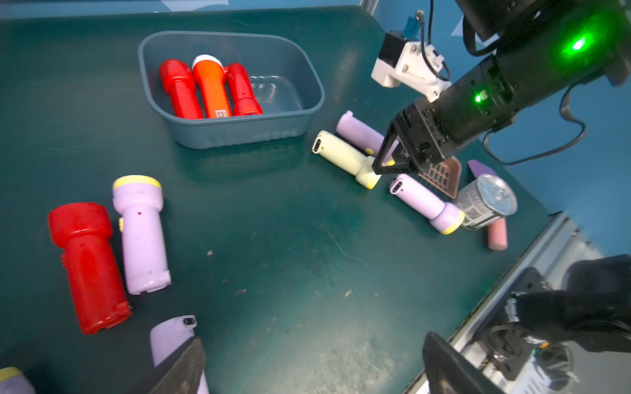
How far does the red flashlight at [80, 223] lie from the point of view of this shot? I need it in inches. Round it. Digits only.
8

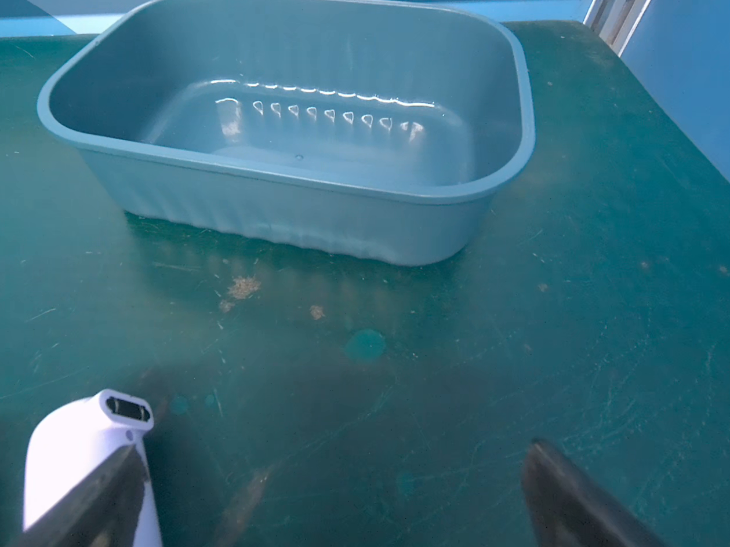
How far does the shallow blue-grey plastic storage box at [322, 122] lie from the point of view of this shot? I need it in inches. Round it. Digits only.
12

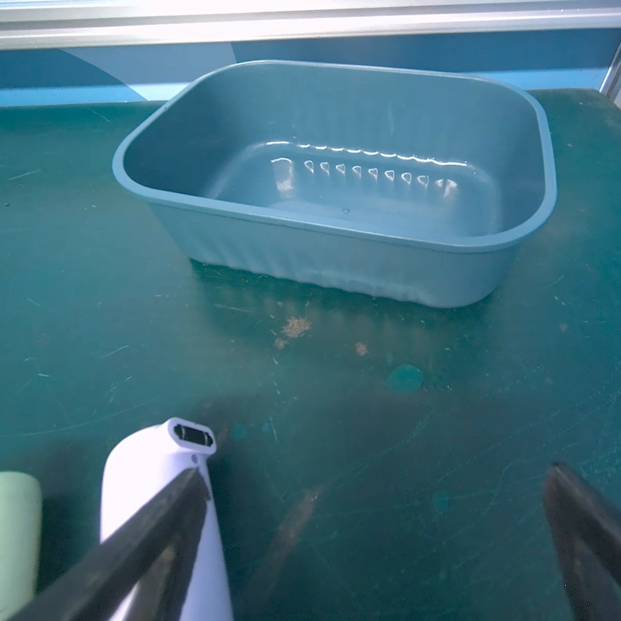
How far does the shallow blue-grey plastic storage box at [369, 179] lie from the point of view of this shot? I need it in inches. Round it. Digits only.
12

